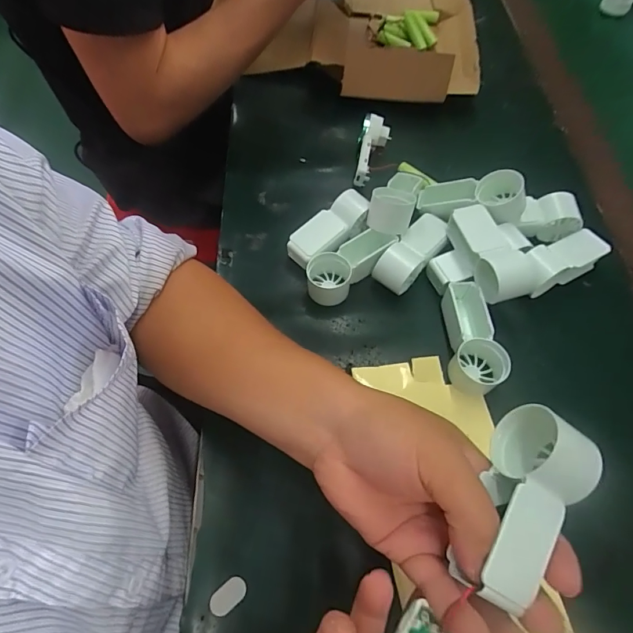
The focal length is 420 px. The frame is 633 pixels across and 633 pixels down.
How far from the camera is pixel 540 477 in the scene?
20.7 centimetres

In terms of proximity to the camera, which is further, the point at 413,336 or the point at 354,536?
the point at 413,336

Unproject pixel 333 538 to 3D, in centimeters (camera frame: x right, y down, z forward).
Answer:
(1.2, 15.6, 30.2)

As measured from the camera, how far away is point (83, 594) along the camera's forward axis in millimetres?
219

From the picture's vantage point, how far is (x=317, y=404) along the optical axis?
0.25 meters

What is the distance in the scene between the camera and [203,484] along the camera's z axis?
1.058 feet

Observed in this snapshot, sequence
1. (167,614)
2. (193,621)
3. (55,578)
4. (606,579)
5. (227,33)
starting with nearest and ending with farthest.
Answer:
(55,578), (193,621), (167,614), (606,579), (227,33)

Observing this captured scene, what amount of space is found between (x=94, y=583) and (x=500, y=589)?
0.20 m

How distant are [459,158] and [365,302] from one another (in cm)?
38.3

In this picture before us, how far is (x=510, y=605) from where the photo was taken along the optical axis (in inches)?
7.68

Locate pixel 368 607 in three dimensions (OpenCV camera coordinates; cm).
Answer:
(2.4, 14.0, 20.9)

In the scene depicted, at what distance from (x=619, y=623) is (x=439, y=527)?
0.23m

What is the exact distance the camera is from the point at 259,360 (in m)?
0.28

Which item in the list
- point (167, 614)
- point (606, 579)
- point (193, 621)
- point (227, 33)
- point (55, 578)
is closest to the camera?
point (55, 578)

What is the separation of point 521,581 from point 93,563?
213mm

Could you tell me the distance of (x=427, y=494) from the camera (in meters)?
0.20

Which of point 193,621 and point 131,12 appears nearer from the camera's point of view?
point 193,621

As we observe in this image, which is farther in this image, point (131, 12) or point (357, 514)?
point (131, 12)

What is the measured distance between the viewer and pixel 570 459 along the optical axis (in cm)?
20.8

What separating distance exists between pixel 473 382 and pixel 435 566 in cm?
17.8

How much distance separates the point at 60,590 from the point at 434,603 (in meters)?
0.18

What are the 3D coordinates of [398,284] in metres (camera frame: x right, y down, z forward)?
(0.072, -0.029, 0.384)

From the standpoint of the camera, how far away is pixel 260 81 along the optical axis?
55.3 centimetres
